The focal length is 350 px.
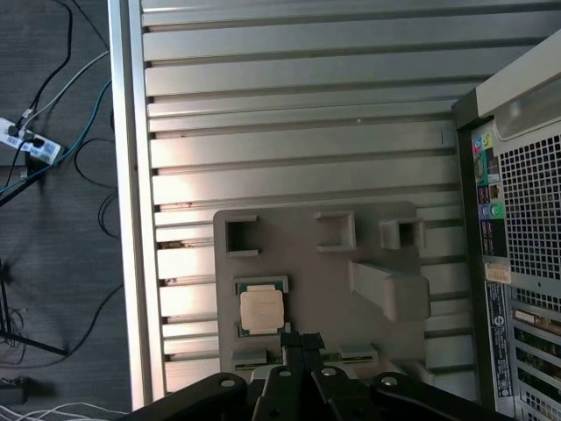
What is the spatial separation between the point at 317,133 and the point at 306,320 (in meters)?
0.200

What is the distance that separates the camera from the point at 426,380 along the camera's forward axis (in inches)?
13.29

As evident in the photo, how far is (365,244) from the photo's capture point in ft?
1.210

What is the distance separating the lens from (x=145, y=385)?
1.185 ft

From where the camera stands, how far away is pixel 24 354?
1161 mm

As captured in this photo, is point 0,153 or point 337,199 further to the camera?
point 0,153

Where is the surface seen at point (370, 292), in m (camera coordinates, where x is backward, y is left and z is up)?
(-0.295, -0.077, -0.066)

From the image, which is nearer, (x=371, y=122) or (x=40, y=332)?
(x=371, y=122)

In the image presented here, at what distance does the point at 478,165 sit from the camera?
0.352 metres

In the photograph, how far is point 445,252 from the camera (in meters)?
0.377

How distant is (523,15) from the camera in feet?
1.282

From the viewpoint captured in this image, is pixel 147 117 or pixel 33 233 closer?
pixel 147 117

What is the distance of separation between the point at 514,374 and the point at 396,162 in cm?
24.9

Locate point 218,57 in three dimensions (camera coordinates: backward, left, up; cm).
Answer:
(-38.0, 6.8, 17.3)

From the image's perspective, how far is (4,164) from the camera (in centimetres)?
110.6

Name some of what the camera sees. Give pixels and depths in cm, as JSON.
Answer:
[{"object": "slatted metal table", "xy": [298, 105], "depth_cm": 38.0}, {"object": "cpu", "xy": [261, 309], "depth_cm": 34.8}, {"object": "case wall", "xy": [526, 220], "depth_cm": 29.4}, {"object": "power strip", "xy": [31, 145], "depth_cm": 115.1}]

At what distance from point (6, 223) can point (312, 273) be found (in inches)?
49.60

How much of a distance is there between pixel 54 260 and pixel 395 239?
1.223 meters
